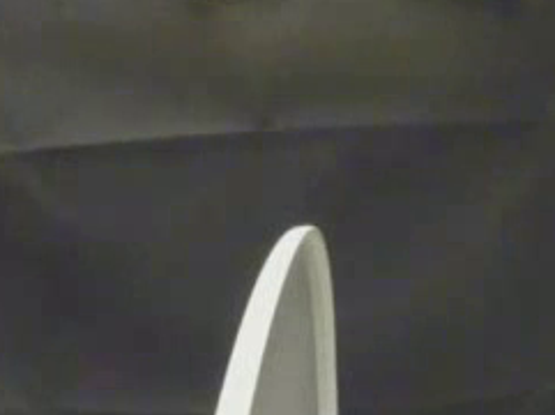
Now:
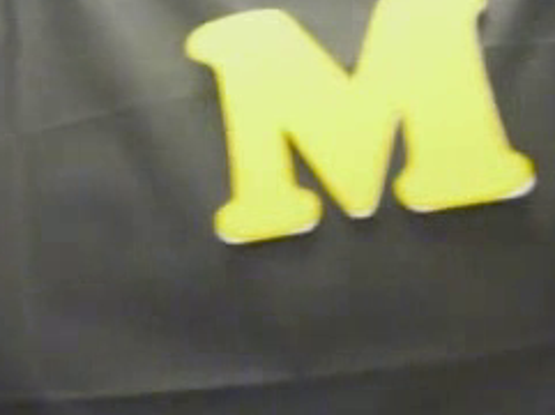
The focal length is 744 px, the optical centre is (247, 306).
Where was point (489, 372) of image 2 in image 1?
[458, 145]
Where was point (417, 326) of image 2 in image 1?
[386, 90]
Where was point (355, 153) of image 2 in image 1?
out of view
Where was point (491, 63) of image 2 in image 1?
out of view
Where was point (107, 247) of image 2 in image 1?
out of view
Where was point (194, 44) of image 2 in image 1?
out of view
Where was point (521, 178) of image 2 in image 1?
out of view
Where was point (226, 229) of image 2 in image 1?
out of view
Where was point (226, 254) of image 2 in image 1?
out of view
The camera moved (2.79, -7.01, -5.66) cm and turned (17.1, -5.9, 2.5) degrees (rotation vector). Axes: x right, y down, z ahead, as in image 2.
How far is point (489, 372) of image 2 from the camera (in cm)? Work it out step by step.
In image 1: (458, 145)
Lens distortion: too large to triangulate
Depth: about 86.1 cm
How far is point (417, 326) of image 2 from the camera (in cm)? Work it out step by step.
In image 1: (386, 90)
Lens distortion: too large to triangulate
Depth: about 87.6 cm
